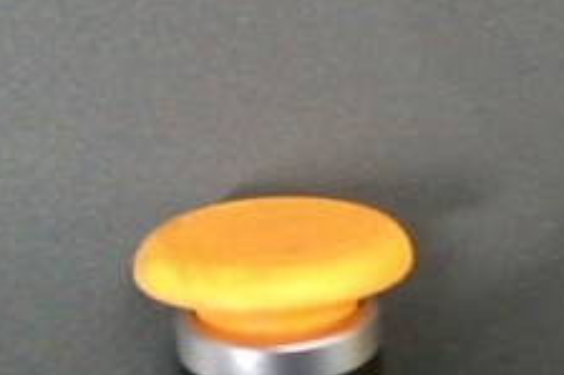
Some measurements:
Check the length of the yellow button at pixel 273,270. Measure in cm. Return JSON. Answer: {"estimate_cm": 3.8}
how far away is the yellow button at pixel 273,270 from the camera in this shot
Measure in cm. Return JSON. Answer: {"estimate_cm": 12.9}
